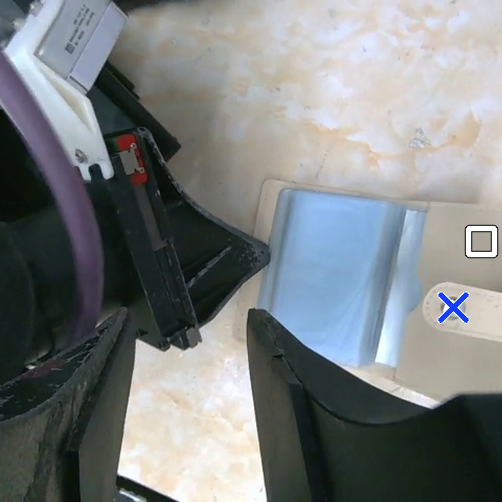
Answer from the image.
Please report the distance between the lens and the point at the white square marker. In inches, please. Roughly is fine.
10 inches

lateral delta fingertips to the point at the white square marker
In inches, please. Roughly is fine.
right by 6 inches

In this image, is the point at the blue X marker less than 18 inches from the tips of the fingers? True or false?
true

